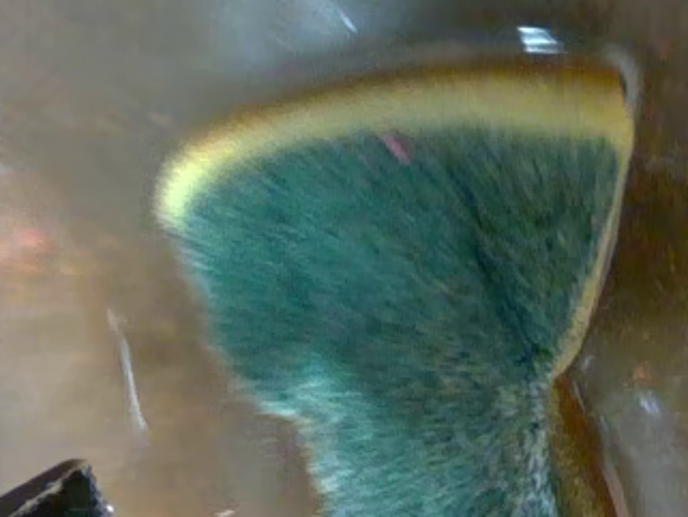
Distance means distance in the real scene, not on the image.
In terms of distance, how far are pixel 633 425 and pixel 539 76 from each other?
0.06 metres

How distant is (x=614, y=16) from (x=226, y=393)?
0.270ft

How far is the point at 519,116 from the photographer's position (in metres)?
0.09

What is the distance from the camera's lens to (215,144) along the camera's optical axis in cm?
10.1

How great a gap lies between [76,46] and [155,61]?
0.01 metres

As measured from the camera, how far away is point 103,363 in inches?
4.67

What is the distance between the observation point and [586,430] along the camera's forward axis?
0.356ft

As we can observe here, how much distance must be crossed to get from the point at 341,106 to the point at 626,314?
0.170ft

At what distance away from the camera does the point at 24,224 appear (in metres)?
0.11

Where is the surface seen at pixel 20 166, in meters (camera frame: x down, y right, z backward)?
(-0.014, -0.048, -0.107)

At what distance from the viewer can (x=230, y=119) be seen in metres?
0.10

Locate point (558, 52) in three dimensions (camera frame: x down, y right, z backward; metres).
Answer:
(-0.027, 0.029, -0.090)

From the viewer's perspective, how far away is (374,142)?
0.10m

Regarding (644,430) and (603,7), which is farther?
(644,430)

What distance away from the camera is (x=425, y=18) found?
0.300 ft

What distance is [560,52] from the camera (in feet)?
0.29

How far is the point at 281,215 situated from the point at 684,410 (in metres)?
0.07

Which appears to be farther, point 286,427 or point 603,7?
point 286,427

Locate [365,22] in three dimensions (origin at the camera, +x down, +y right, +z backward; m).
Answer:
(-0.032, 0.003, -0.093)

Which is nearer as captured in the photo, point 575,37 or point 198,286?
point 575,37
